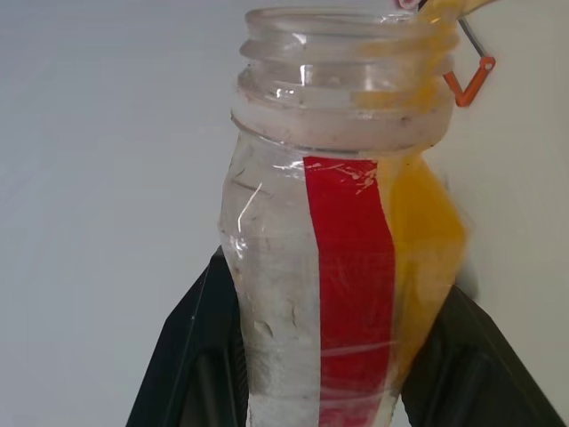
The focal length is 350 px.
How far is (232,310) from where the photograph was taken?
6.6 cm

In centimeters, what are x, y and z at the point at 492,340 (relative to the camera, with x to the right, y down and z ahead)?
(3.8, 2.3, 6.3)

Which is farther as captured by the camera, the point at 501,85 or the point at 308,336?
the point at 501,85

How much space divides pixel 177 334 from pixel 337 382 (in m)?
0.032

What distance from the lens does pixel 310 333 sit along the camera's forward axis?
0.064 m

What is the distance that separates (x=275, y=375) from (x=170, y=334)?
0.022 m

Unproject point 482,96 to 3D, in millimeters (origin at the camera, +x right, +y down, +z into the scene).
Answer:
(228, -139, 401)

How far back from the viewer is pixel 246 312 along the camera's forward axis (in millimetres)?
67

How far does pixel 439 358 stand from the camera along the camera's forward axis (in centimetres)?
6.3

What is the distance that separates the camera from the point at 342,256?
61mm

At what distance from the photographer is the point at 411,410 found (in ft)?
0.240

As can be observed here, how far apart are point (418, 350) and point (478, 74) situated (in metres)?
0.440

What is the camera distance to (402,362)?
0.067 m

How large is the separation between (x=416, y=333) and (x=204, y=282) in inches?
1.67

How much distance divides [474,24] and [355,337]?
48.3cm

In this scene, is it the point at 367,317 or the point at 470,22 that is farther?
the point at 470,22

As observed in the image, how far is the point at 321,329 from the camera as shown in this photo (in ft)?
0.209

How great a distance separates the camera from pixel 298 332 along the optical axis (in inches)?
2.55

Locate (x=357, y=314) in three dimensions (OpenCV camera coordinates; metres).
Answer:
(0.013, 0.018, 0.062)

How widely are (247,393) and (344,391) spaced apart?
0.020m

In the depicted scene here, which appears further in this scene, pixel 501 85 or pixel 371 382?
pixel 501 85
